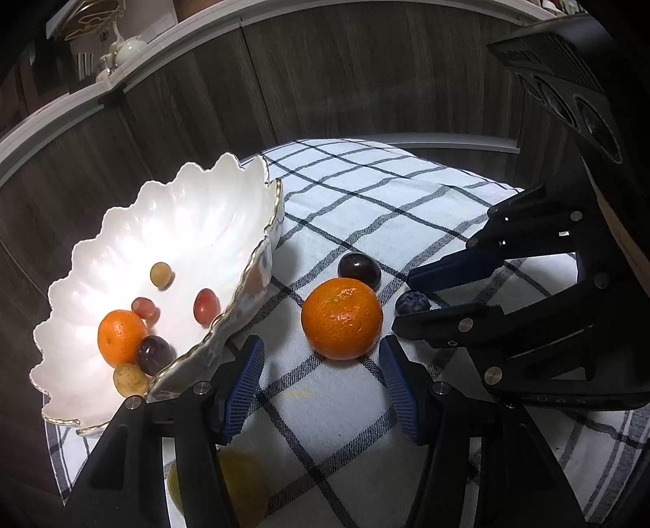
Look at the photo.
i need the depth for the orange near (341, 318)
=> ~4.6 in
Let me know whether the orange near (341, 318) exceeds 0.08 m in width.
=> no
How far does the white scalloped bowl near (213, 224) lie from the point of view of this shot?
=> ~9.5 in
